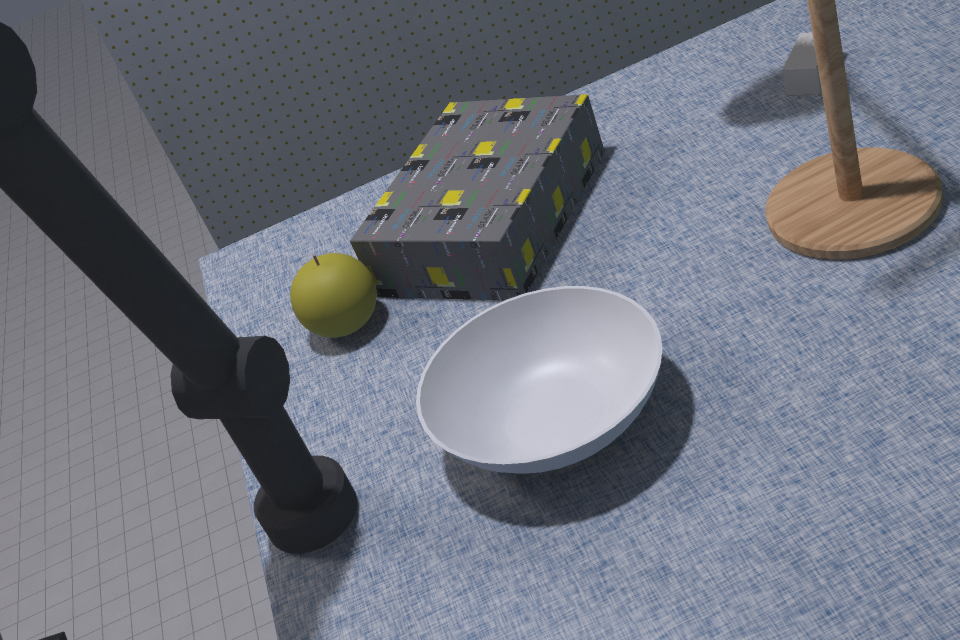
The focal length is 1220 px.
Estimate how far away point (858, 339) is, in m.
0.882
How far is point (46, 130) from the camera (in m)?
0.654
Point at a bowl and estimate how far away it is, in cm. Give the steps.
Position in the image: (540, 379)
Opposite edges: (427, 432), (657, 328)
Size in the image = √((657 − 427)² + (432 − 328)²) = 252 px
Real size ≈ 18.3 cm
Depth = focal length × real size ÷ size in the image = 1220 × 18.3 ÷ 252 = 88.6 cm
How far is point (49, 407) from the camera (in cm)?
287.5
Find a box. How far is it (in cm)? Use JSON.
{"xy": [802, 68], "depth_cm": 112.9}
